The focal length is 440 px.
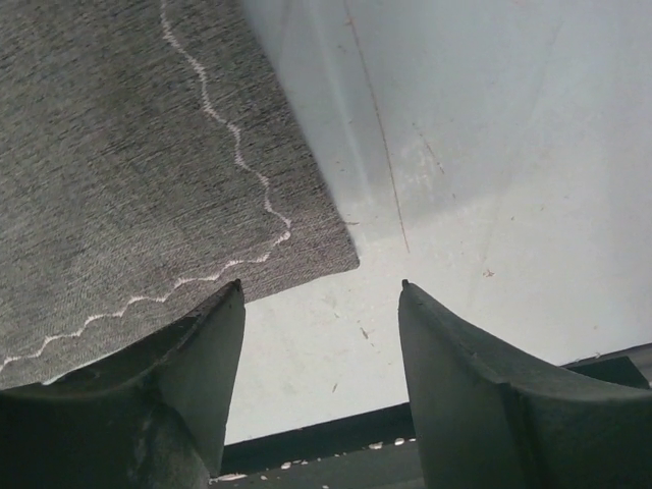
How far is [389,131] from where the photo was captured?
143mm

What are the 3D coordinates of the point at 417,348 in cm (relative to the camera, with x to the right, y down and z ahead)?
(2.5, 2.9, 12.0)

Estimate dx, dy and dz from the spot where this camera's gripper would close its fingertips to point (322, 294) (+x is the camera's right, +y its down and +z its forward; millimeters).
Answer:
(0, 4, 30)

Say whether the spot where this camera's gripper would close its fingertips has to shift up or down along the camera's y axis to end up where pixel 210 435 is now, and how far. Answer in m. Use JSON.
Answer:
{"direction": "down", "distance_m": 0.029}

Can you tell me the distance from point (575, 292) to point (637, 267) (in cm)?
2.5

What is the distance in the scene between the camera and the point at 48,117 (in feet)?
0.45

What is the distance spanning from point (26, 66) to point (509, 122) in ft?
0.49

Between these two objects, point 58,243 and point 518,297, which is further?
point 518,297

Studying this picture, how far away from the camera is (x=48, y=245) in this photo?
16.3 centimetres

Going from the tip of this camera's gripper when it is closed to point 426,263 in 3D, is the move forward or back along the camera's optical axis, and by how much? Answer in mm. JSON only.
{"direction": "forward", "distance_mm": 23}

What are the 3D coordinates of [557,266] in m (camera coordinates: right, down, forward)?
(0.093, 0.009, 0.175)

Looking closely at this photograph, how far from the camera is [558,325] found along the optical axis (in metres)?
0.19

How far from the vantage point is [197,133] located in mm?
141

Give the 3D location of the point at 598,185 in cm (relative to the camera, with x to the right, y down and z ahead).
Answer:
(9.7, -2.1, 15.6)

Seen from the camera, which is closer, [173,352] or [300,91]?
[173,352]

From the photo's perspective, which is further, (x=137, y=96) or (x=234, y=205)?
(x=234, y=205)

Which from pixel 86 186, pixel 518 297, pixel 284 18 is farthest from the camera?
pixel 518 297

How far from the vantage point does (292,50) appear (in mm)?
128

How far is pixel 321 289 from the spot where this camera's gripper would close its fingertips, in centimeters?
2.9

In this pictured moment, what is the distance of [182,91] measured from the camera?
0.13 metres

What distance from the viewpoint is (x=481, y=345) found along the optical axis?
0.305 ft

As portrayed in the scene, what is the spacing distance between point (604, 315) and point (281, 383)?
0.15m

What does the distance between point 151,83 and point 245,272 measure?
0.247 ft

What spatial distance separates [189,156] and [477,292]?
12.4 cm

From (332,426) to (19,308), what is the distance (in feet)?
0.51

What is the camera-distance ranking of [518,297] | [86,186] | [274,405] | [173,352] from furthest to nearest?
[274,405] → [518,297] → [86,186] → [173,352]

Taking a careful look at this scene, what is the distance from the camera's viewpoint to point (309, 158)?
147 mm
